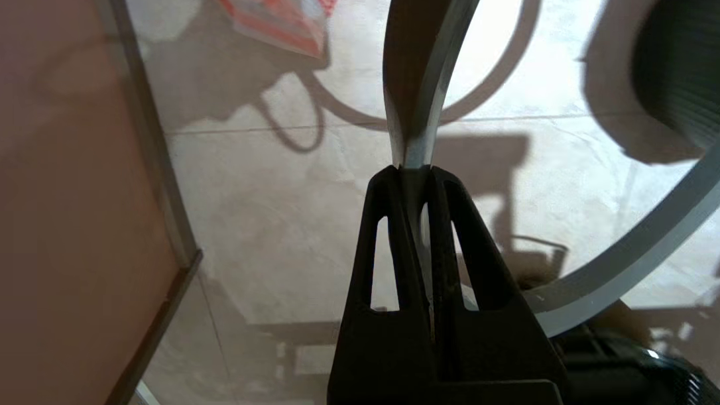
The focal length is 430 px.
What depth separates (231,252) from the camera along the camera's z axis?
62.7 centimetres

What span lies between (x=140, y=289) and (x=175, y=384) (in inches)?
14.39

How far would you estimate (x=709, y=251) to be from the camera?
2.165 ft

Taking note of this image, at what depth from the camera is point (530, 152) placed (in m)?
0.565

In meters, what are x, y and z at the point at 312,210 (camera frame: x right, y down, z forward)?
(-0.065, 0.011, 0.598)

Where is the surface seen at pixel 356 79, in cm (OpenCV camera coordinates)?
(-0.5, -14.4, 50.9)

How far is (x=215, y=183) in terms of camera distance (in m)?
0.569

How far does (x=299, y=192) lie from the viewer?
0.582 m

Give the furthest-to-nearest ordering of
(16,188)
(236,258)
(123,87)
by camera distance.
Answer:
(236,258), (123,87), (16,188)

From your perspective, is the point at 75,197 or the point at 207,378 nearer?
the point at 75,197

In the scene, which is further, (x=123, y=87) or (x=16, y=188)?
(x=123, y=87)

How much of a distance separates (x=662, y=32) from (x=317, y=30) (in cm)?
37.3

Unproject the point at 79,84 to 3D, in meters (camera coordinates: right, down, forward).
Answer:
(-0.253, -0.107, 0.397)

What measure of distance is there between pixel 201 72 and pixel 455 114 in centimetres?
30.5

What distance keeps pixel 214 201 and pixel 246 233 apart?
6.4 cm

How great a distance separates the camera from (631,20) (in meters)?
0.484

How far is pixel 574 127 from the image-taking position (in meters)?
0.550

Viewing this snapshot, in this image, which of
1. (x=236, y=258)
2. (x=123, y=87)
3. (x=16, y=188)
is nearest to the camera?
(x=16, y=188)

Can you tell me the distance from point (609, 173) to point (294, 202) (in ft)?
1.435

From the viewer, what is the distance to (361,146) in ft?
1.811

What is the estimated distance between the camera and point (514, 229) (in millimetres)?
626

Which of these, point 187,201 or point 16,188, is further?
point 187,201

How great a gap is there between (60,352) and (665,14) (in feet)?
2.191
